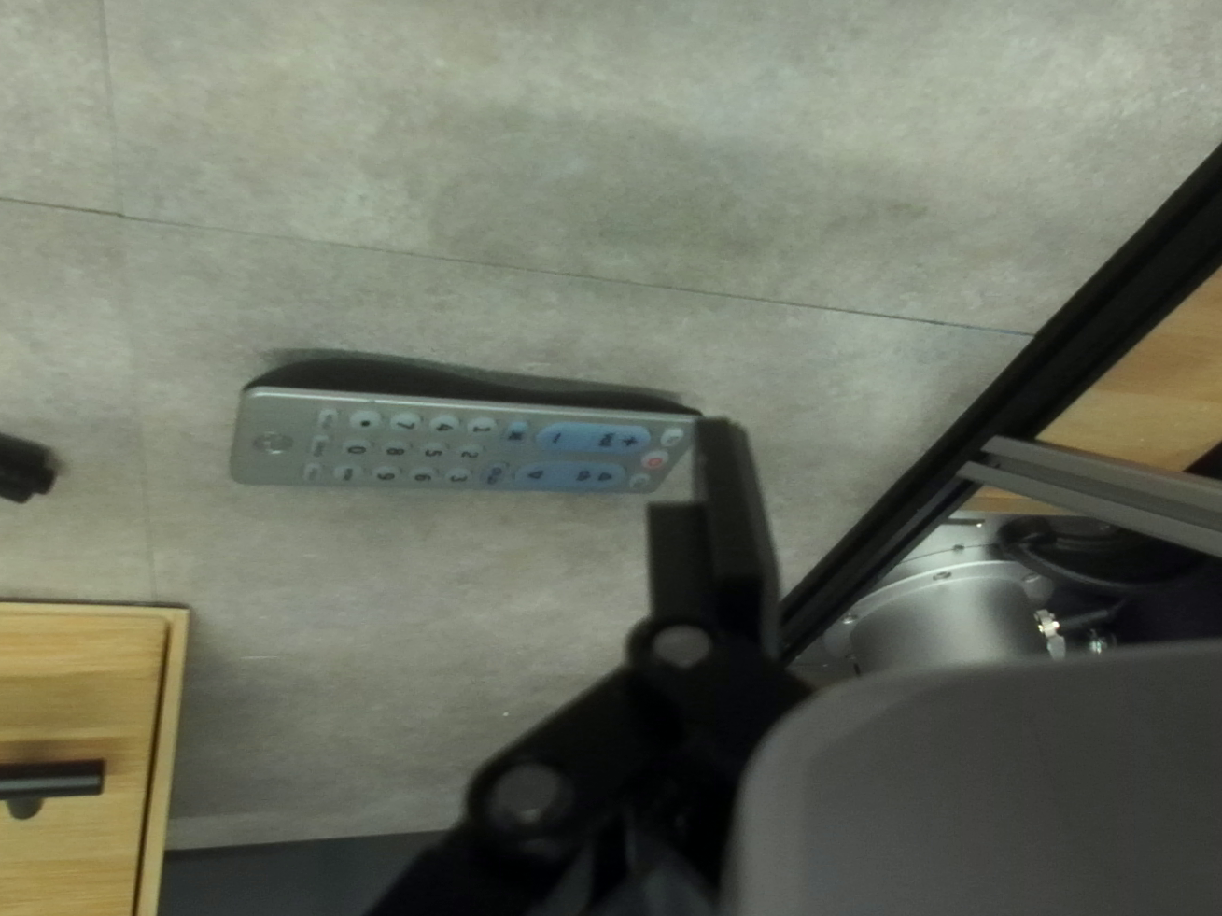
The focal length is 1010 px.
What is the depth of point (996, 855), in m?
0.070
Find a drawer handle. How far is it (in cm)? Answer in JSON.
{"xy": [21, 782], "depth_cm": 34.7}
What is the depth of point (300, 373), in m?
0.315
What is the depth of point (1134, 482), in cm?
32.8
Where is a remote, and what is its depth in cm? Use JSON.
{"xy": [351, 422], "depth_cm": 30.3}
